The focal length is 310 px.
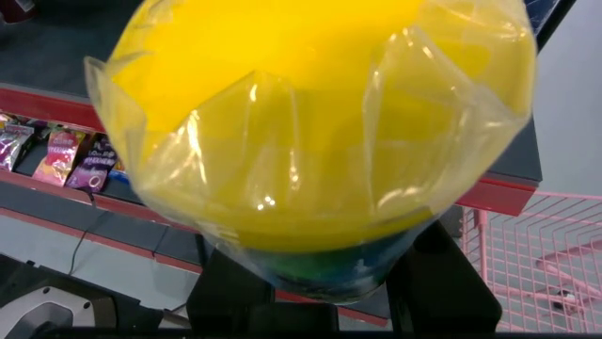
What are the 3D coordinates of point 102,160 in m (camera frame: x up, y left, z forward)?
(0.025, 0.555, 0.864)

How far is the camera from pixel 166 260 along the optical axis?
1.144 metres

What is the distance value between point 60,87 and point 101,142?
0.519m

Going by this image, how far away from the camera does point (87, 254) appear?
1227 mm

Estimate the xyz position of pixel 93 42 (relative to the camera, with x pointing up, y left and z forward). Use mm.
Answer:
(203, 332, 492)

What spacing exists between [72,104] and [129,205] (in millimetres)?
446

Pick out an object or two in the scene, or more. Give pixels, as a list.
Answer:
- pink cart (555, 273)

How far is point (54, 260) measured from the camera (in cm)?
123.6

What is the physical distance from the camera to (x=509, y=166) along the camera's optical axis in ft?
1.045

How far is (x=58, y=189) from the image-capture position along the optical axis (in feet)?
2.790

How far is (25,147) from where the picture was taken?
90.9 cm

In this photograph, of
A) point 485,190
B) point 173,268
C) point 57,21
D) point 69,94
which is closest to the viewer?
point 485,190

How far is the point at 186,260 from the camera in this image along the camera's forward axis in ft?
3.674

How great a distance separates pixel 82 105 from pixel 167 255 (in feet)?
2.763

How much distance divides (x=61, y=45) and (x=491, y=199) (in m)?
0.654

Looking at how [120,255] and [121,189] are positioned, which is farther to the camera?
[120,255]

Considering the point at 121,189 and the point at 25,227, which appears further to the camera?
the point at 25,227

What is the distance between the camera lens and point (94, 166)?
0.856 m
